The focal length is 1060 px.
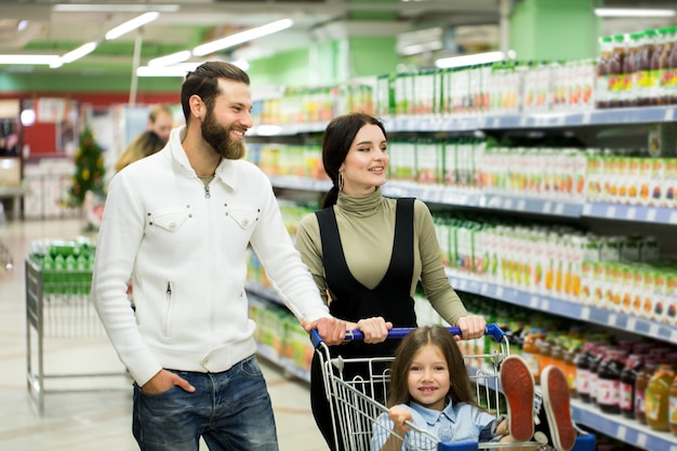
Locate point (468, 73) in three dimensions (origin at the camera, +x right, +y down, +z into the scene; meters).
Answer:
(0.69, -0.81, 5.63)

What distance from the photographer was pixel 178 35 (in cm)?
2341

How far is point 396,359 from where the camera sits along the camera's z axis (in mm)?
2918

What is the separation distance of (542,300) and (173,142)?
8.94ft

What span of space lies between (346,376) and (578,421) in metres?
1.87

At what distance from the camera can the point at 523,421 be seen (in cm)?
225

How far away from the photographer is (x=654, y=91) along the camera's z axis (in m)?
4.41

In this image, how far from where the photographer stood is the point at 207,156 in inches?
109

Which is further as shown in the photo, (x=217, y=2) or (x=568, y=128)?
(x=217, y=2)

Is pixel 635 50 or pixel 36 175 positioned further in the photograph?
pixel 36 175

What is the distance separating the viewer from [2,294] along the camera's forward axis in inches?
495

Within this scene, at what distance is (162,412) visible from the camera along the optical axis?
2688mm

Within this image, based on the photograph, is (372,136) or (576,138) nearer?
(372,136)

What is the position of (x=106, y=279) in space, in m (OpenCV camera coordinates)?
(-0.57, 0.13, 2.62)

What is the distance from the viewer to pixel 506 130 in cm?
627

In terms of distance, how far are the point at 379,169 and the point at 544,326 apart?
2.27m

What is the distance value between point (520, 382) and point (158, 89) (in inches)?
1151

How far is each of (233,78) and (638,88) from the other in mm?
2372

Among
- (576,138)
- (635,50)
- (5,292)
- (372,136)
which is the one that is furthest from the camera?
(5,292)

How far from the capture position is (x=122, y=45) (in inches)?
999

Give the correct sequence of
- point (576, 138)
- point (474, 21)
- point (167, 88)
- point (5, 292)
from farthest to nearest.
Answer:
1. point (167, 88)
2. point (474, 21)
3. point (5, 292)
4. point (576, 138)

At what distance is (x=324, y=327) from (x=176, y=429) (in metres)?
0.47

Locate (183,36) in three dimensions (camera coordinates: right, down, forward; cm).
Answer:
(-346, -422, 2369)
